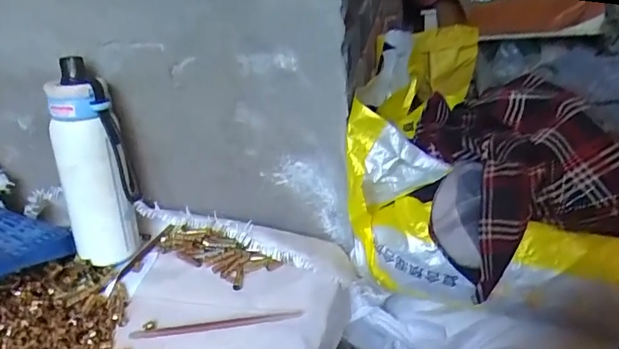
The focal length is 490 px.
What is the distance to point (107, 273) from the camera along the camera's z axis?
57.3 centimetres

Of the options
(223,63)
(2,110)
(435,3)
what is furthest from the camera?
(435,3)

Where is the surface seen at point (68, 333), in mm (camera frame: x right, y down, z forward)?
(-241, 158, 486)

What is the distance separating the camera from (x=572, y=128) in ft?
1.636

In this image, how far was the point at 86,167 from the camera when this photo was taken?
530mm

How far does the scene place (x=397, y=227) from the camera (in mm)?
585

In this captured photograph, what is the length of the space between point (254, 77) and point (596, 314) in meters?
0.457

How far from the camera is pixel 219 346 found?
47.6 cm

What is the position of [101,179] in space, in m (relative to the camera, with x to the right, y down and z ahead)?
(-0.230, 0.005, 0.537)

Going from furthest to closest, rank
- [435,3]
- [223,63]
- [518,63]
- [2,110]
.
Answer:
[518,63] > [435,3] > [2,110] > [223,63]

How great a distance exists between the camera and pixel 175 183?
0.606 m

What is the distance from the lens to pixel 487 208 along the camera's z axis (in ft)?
1.670

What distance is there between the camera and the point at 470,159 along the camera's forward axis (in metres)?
0.564

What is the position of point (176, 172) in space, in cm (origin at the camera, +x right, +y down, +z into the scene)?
(-16.2, -0.2, 59.5)

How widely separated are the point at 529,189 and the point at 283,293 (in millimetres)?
282

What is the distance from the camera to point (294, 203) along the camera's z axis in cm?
60.4

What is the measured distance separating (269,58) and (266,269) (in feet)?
0.799

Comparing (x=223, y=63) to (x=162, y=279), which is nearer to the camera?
(x=223, y=63)

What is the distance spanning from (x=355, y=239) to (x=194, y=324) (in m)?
0.227

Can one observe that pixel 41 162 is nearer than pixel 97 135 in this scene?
No

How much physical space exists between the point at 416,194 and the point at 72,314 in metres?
0.397

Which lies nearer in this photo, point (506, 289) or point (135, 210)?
point (506, 289)

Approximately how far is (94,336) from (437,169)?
0.399 metres
